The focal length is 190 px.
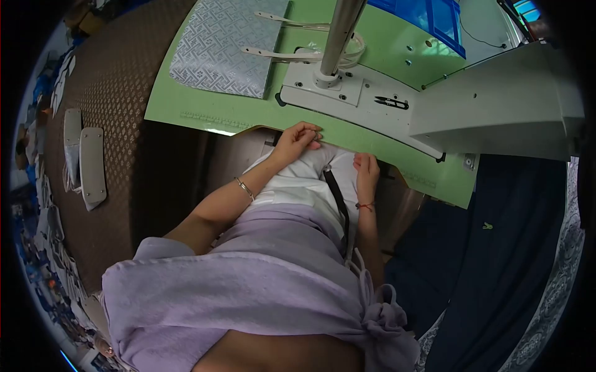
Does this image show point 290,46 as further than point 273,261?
Yes

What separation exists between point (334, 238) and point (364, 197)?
11.7 centimetres

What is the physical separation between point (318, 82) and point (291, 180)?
0.252 metres

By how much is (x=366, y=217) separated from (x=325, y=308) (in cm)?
28.2

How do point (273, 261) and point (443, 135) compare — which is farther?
point (443, 135)

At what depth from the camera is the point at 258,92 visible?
417mm

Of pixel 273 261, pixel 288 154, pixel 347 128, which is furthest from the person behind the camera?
pixel 347 128

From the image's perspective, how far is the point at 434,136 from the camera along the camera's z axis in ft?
1.558

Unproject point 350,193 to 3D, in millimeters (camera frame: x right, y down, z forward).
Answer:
(126, 22, 493)

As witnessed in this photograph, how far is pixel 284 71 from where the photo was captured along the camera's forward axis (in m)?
0.441

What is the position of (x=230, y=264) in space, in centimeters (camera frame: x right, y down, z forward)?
(-7.5, 8.1, 17.5)

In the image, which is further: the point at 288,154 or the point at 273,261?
the point at 288,154

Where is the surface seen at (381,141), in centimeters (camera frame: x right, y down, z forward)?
(21.5, -12.0, 48.1)

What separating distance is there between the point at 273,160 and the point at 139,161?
0.566 m

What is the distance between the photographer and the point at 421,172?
49.3 cm

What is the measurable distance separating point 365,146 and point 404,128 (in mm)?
134

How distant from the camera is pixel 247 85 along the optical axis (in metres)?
0.404

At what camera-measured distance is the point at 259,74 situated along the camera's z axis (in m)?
0.397

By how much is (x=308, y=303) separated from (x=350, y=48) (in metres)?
0.585

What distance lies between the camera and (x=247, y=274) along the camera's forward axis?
0.170 metres

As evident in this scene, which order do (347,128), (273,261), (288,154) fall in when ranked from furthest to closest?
1. (347,128)
2. (288,154)
3. (273,261)

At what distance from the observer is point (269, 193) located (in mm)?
411

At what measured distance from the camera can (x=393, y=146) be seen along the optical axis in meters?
0.482
